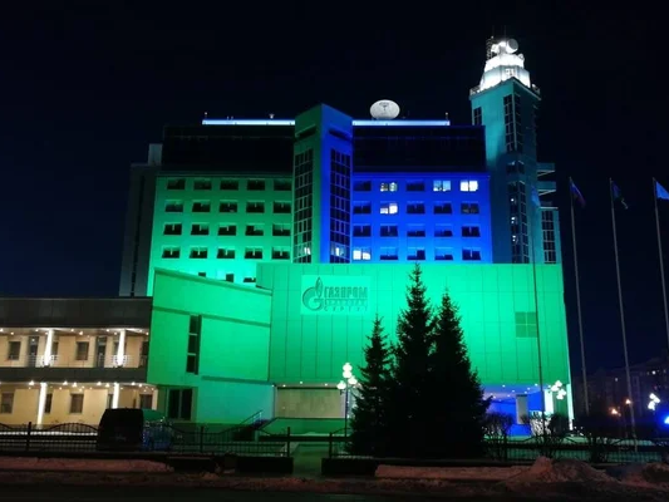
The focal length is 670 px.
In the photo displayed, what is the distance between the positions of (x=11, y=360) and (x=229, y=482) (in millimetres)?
40975

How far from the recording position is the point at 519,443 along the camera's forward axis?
25030 millimetres

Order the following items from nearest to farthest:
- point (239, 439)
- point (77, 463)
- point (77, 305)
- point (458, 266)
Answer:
point (77, 463)
point (239, 439)
point (77, 305)
point (458, 266)

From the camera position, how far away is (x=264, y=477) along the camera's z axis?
19.3 m

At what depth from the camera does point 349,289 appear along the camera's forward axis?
2357 inches

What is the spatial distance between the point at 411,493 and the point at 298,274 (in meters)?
43.3

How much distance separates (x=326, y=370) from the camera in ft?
192

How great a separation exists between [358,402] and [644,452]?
12.4 m

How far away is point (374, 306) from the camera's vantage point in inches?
2344

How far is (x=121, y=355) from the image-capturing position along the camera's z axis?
1916 inches

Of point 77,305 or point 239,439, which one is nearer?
point 239,439

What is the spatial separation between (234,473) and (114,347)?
3564cm

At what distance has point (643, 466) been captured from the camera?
17.1 meters

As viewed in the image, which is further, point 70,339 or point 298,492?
point 70,339

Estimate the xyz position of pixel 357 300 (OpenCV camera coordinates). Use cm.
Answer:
(202, 441, 5956)

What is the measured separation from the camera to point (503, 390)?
6205cm

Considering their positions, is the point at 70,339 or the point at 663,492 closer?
the point at 663,492

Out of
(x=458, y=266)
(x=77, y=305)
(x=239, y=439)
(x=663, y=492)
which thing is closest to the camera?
(x=663, y=492)

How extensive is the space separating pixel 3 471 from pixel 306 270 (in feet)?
133

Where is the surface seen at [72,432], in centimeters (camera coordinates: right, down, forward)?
(-1050, 727, 2714)

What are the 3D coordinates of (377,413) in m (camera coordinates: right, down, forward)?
(1.68, 6.37, 26.26)

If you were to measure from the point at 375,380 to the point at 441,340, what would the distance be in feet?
10.7

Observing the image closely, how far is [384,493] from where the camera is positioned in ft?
55.4
